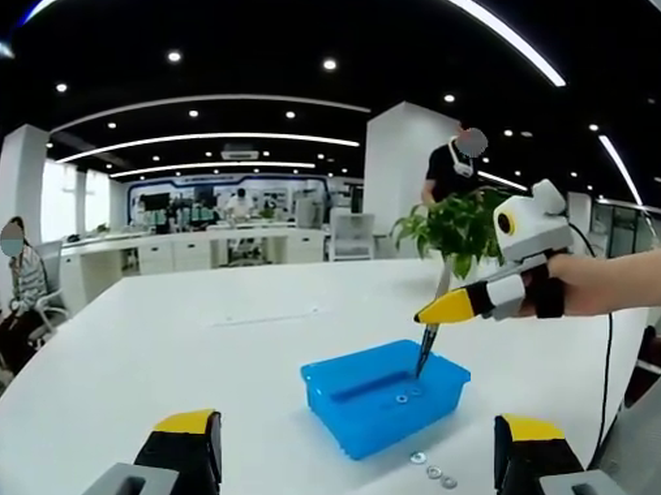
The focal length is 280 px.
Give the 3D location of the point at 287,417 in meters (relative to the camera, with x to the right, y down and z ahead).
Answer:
(-0.054, 0.191, 0.269)

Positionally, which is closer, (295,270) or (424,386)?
(424,386)

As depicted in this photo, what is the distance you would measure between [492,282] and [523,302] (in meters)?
0.055

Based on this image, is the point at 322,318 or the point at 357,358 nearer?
the point at 357,358

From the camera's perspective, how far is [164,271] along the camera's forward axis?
230.8cm

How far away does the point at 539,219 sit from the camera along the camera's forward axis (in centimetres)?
20.7

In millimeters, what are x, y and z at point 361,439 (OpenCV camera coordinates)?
(24, 167, 197)

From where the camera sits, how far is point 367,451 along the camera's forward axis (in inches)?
8.04

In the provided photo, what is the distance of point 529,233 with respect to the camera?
0.680ft

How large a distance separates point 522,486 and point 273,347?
44.5cm

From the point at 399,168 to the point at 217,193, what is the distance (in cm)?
372.7

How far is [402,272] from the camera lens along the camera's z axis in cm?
104.7

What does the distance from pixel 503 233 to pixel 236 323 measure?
0.507 meters

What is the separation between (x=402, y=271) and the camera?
1.069 metres

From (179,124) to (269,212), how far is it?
2.497 m

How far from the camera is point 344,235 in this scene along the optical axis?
2943 mm

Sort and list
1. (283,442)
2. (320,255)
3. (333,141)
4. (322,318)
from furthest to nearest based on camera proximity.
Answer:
(333,141) > (320,255) > (322,318) > (283,442)

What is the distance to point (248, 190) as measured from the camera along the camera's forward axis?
522.8cm

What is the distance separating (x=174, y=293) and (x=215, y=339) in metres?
0.375

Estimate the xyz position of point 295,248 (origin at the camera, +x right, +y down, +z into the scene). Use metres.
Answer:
(-0.364, 0.004, 2.841)

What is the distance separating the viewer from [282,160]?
5.263m

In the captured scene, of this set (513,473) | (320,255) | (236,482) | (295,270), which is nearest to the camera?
(513,473)

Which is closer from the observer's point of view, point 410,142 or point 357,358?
point 357,358
